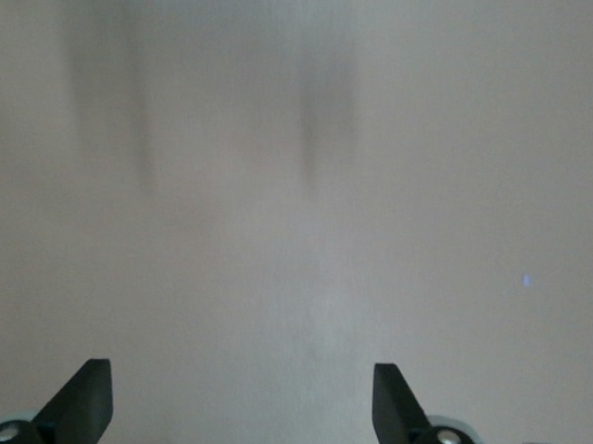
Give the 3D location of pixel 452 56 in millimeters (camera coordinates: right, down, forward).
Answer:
(89, -95, 259)

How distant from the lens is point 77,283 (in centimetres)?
27.5

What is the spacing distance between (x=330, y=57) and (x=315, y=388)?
0.689ft

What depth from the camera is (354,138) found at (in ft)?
0.872

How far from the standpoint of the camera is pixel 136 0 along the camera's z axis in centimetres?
24.3

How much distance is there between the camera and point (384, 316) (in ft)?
0.952

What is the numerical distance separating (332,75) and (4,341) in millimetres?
270

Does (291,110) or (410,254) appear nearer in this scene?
(291,110)

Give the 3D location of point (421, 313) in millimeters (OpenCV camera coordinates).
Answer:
(80, 59, 291)

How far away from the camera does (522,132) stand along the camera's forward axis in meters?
0.270

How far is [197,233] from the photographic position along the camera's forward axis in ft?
0.895

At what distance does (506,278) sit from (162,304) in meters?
0.219

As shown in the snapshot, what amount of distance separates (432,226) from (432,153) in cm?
4.5

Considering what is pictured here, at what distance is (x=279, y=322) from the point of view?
28.8 centimetres

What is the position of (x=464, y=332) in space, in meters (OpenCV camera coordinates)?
(0.109, 0.072, 0.295)

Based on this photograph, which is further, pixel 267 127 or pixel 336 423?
pixel 336 423

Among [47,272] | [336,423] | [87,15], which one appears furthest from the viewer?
[336,423]

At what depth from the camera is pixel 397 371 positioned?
14.4 centimetres

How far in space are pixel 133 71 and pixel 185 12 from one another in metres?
0.045

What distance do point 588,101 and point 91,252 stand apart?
313 millimetres

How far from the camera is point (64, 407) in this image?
0.115 m

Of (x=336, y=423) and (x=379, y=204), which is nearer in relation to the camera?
(x=379, y=204)

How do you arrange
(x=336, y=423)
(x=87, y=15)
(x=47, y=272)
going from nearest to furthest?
1. (x=87, y=15)
2. (x=47, y=272)
3. (x=336, y=423)
